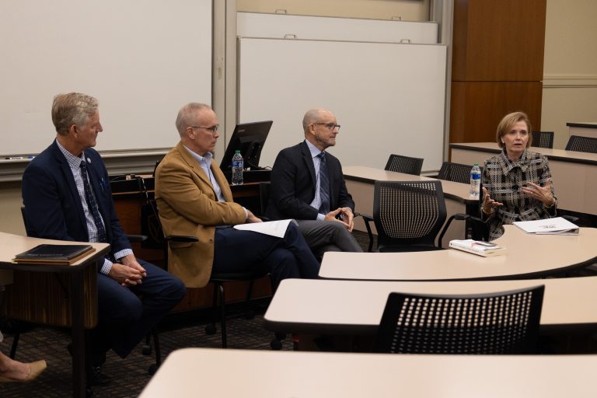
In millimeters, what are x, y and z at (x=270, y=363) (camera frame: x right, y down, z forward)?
(-73, 425, 2020)

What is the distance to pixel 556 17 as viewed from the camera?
1088 centimetres

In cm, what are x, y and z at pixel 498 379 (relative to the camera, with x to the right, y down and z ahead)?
(50, 45, 194)

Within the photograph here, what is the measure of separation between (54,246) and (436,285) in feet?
5.23

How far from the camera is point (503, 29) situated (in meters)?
9.20

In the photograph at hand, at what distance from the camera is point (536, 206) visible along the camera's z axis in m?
4.84

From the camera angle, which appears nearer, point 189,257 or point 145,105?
point 189,257

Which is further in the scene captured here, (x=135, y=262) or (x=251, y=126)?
(x=251, y=126)

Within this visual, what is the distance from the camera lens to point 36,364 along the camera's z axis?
3.59 m

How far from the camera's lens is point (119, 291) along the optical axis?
11.8 feet

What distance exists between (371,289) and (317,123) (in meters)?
2.26

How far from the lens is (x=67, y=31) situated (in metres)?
6.35

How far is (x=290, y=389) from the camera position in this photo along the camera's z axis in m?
1.86

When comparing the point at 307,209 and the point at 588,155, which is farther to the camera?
the point at 588,155

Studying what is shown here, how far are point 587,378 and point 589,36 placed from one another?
33.8ft

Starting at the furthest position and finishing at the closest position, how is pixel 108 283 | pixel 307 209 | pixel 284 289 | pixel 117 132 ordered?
1. pixel 117 132
2. pixel 307 209
3. pixel 108 283
4. pixel 284 289

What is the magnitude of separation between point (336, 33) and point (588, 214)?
324 cm

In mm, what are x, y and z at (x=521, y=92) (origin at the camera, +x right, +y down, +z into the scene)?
(2727, -1295, 9523)

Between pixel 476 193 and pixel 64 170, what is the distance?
2742 mm

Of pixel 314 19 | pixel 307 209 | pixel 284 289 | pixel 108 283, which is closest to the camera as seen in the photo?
pixel 284 289

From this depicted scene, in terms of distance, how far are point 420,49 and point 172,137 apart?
3.23 m

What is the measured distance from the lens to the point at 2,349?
4172mm

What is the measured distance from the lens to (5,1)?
598cm
